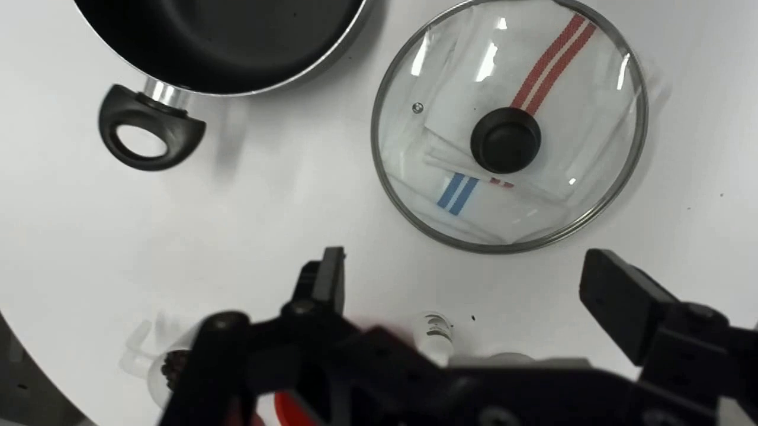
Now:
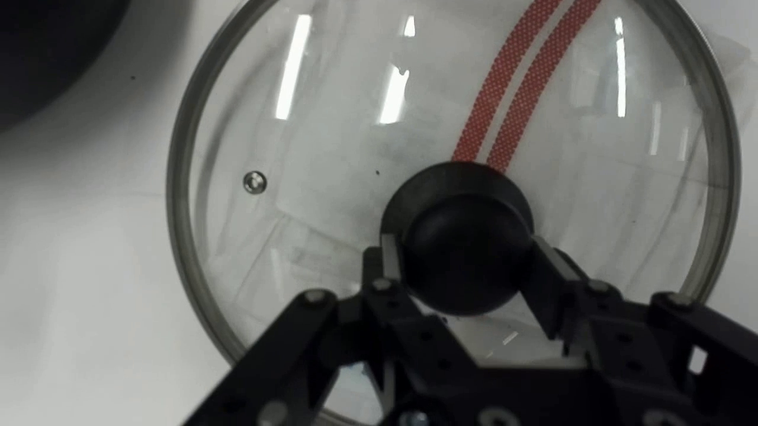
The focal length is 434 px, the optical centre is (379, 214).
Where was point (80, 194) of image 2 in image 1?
[319, 118]
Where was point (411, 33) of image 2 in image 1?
[499, 47]
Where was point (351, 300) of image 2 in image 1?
on the gripper
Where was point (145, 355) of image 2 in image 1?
[343, 202]
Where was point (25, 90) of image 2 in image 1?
[325, 70]
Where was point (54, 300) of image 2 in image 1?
[301, 171]
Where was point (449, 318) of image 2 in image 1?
[501, 193]
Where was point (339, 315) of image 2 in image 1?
on the gripper
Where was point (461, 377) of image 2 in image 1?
on the gripper
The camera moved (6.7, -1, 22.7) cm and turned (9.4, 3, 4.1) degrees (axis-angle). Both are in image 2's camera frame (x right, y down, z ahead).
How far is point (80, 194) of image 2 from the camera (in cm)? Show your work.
Match in image 1: (319, 118)
Lens distortion: small
Without the rotation = (319, 118) rotated by (-9.4, -3, -4.1) degrees = (293, 195)
Parallax in x = 293 - 80 = 213 px
Pixels from centre = 293 - 379 = -86 px
Depth = (focal length · move right - pixels from centre · move ahead) / parallax = (434 · 6.7 - (-86) · 22.7) / 213 = (2907.8 - (-1952.2)) / 213 = 4860 / 213 = 22.8 cm
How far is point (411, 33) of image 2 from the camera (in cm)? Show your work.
Match in image 1: (499, 47)
Lens distortion: small
Without the rotation = (499, 47) rotated by (-9.4, -3, -4.1) degrees = (461, 119)
Parallax in y = 119 - 33 = 86 px
Pixels from centre = 119 - 214 = -95 px
Depth = (focal length · move down - pixels from centre · move ahead) / parallax = (434 · (-1) - (-95) · 22.7) / 86 = (-434 - (-2156.5)) / 86 = 1722.5 / 86 = 20.0 cm
